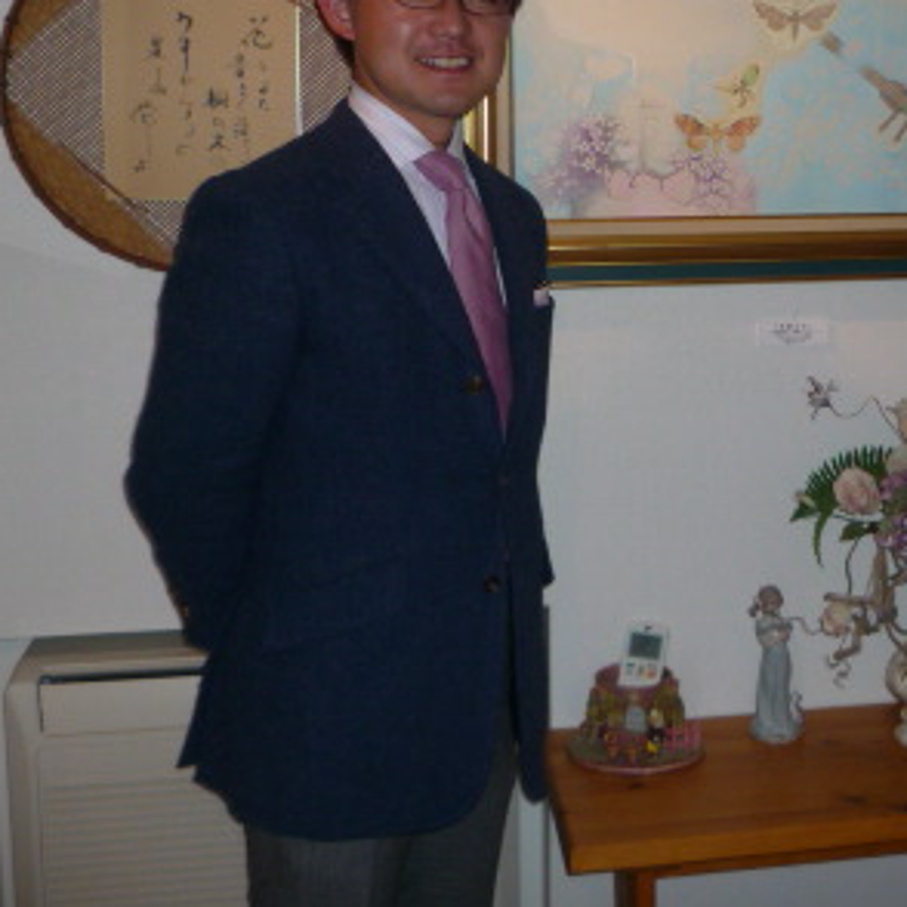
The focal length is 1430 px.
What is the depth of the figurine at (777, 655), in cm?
196.3
